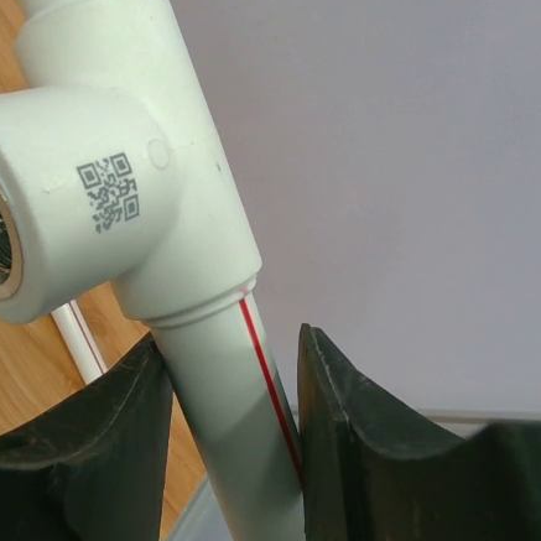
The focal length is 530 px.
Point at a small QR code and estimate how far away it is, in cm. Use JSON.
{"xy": [108, 178], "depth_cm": 8.9}
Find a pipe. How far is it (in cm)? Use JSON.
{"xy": [86, 363], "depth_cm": 52.6}
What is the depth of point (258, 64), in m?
0.488
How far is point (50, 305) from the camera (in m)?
0.090
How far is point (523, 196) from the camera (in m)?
0.446
